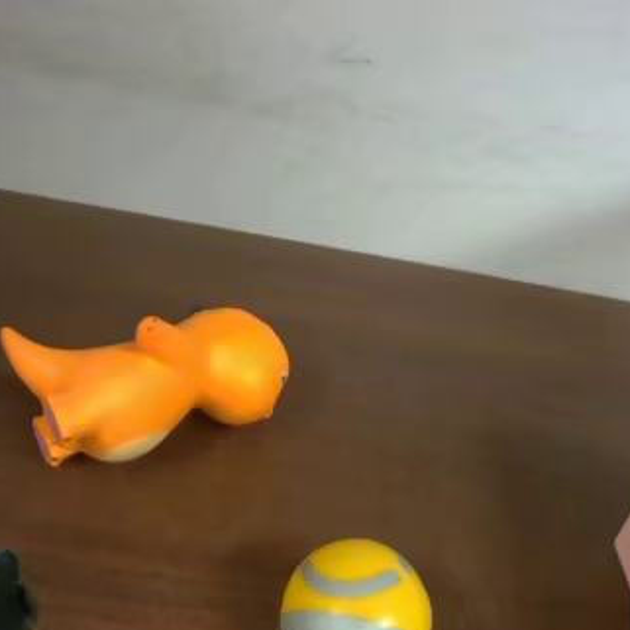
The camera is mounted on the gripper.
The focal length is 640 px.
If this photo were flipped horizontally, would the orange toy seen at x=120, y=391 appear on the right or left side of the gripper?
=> Right.
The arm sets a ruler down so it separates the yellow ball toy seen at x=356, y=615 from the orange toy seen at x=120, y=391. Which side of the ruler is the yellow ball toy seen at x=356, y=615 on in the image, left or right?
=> Right.
